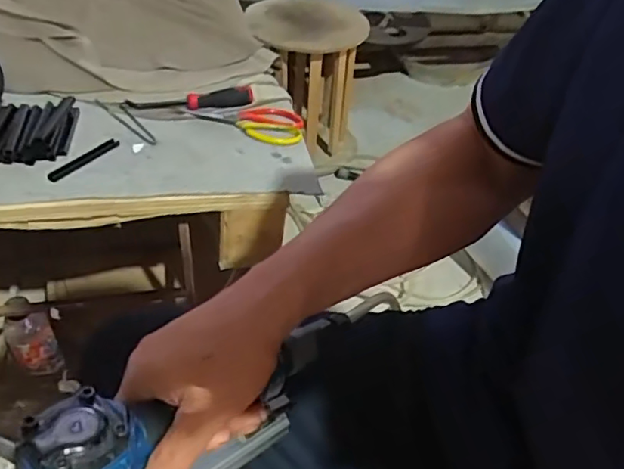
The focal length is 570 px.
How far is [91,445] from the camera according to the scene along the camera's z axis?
0.288 m

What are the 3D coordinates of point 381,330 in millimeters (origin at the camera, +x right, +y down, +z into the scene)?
(67, 94, 559)

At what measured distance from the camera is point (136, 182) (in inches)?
29.46

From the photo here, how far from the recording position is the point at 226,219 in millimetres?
767

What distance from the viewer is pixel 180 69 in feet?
3.096

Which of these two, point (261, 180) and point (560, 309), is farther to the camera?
point (261, 180)

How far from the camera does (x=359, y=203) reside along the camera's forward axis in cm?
40.4

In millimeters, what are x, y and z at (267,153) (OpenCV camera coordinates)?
(-65, -116, 829)

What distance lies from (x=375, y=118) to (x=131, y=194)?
3.655 ft

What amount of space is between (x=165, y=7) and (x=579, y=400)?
1.065 meters

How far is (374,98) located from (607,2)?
1.686 meters

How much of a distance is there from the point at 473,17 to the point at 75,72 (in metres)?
1.252

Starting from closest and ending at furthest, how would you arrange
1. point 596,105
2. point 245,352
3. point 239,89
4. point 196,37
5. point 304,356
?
1. point 596,105
2. point 245,352
3. point 304,356
4. point 239,89
5. point 196,37

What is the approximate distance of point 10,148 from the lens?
74.0cm

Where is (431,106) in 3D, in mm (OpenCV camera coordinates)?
(406, -434, 1946)

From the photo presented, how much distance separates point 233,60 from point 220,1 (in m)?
0.347

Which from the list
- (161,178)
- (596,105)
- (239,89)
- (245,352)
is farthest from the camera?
(239,89)

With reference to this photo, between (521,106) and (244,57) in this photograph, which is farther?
(244,57)

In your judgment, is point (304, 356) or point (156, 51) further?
point (156, 51)

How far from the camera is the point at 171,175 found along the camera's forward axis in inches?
30.16

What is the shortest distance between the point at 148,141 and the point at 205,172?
0.111 metres

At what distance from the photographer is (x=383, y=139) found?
170.7 cm

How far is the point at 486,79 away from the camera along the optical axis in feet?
1.344
